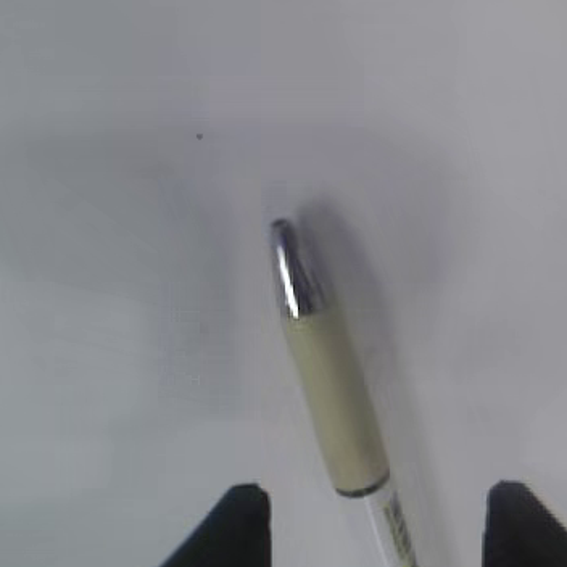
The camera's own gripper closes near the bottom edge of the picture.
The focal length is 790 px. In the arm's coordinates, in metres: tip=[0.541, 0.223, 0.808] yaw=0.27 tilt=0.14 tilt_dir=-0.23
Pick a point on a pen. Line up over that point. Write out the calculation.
Pen: pixel (347, 455)
Spot straight below the gripper: (356, 430)
Gap right in the picture ≈ -0.003 m
Gap up in the picture ≈ -0.006 m
Picture right, in the arm's axes = (cos(yaw), sin(yaw)) = (cos(0.27), sin(0.27)) = (0.964, 0.267)
Picture up, in the arm's axes = (-sin(yaw), cos(yaw)) = (-0.267, 0.964)
Move = gap right × picture right + gap up × picture up = -0.003 × (0.964, 0.267) + (-0.006) × (-0.267, 0.964) = (-0.001, -0.007) m
New position = tip + move = (0.541, 0.223) + (-0.001, -0.007) = (0.540, 0.216) m
Length of the move = √((-0.001)² + (-0.007)²) = 0.007 m
Already lined up (within 0.02 m)? 0.007 < 0.02, so yes
